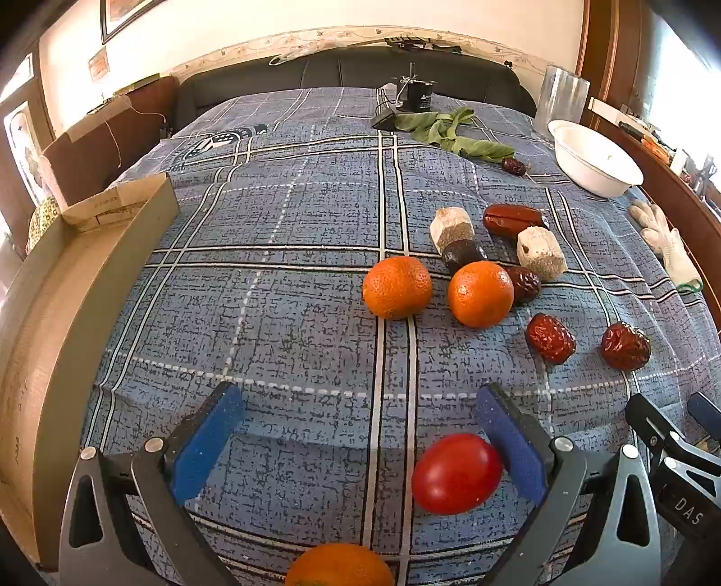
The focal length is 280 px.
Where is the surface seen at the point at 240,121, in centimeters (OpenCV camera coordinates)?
(-19.5, -29.9, 35.5)

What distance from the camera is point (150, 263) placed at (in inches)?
6.31

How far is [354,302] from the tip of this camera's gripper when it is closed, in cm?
3.6

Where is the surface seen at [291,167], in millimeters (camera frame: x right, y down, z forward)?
(-62, -125, 227)

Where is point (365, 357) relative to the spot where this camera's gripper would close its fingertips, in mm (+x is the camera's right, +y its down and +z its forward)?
(3, -11, -9)

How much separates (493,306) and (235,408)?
11.9cm

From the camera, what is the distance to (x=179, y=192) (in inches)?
8.53

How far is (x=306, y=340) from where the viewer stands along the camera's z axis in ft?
0.417

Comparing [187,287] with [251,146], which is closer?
[187,287]

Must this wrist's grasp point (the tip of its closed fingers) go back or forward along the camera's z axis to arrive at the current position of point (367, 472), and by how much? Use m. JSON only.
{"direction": "back", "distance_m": 0.038}

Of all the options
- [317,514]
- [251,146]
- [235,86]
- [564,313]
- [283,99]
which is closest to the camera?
[317,514]

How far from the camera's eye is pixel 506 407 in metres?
0.082

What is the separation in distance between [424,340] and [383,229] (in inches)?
3.20

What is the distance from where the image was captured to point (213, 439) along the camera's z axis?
7.7 cm

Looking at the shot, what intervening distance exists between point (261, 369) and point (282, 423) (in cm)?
2.7

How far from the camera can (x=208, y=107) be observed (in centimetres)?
101.1

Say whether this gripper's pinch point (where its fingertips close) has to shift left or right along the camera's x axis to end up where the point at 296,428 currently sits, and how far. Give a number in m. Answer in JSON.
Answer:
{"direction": "left", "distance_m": 0.025}

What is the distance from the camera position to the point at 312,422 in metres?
0.104

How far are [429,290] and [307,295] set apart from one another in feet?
0.204

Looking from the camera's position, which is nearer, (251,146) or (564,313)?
(564,313)

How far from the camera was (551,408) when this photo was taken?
0.335ft

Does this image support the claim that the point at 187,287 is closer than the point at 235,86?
Yes

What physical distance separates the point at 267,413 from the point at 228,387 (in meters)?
0.021

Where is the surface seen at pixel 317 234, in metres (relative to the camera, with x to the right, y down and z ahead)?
(-0.026, -0.044, 0.171)

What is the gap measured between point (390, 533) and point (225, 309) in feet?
0.433

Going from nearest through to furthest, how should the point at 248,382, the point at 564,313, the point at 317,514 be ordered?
1. the point at 317,514
2. the point at 248,382
3. the point at 564,313

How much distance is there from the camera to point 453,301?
0.122 m
